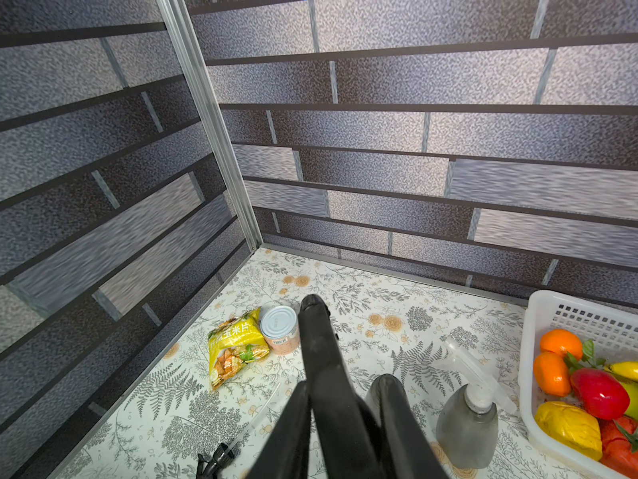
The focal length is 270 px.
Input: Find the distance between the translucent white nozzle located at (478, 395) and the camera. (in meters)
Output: approx. 0.303 meters
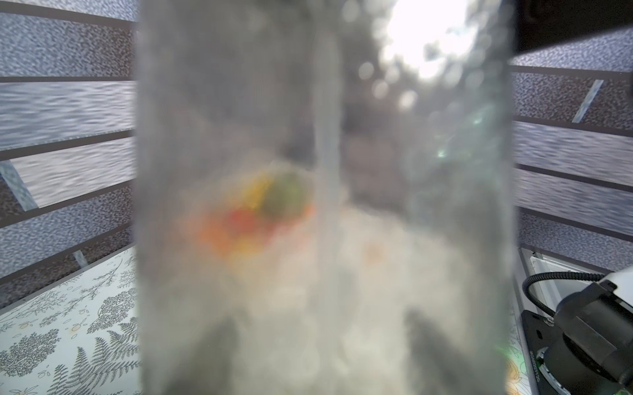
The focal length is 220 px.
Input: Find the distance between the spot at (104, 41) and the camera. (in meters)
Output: approx. 0.387 meters
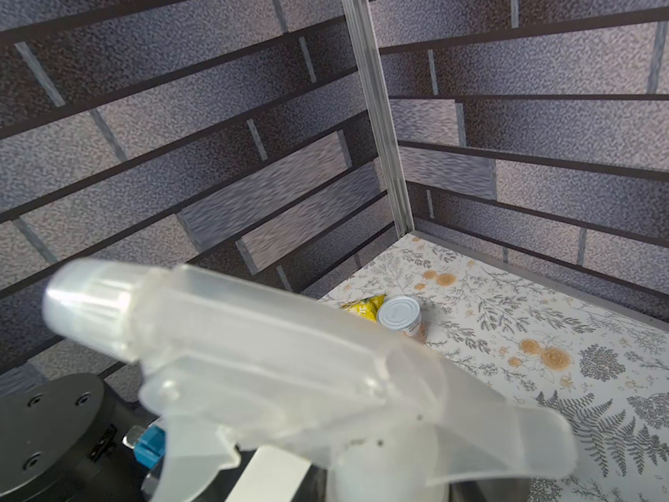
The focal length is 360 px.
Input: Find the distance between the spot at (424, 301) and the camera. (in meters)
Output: approx. 0.685 meters
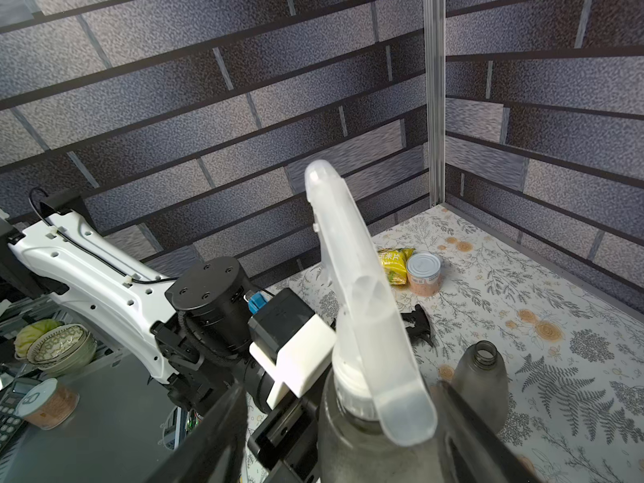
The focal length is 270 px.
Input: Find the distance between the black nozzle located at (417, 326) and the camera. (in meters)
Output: approx. 0.533 meters
